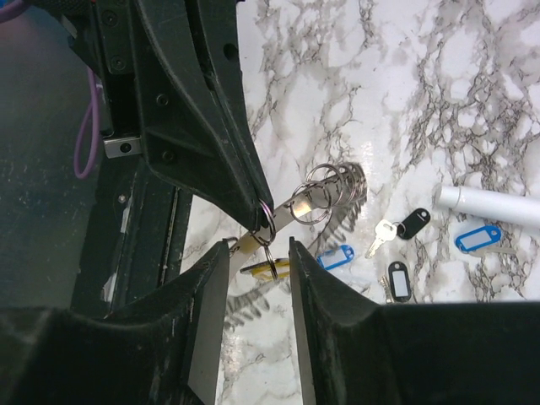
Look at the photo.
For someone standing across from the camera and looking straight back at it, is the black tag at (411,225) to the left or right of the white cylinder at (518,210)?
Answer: right
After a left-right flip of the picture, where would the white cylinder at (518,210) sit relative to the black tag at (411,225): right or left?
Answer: left
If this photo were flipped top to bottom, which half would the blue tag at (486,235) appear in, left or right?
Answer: right
